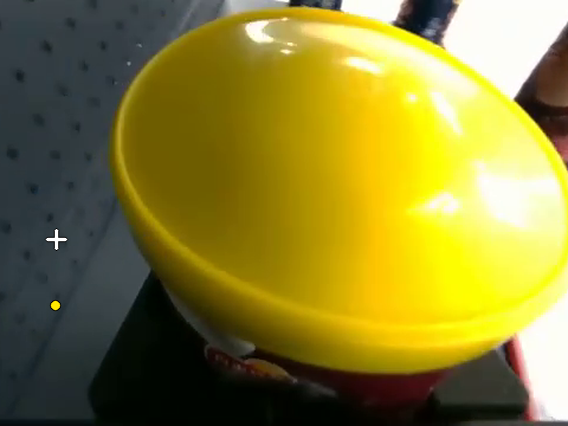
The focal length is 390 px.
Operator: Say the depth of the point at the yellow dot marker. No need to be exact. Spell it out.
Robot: two hundred fourteen millimetres
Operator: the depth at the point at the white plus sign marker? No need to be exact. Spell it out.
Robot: two hundred twelve millimetres
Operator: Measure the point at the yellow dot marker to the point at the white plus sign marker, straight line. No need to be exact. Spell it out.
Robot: thirty-nine millimetres
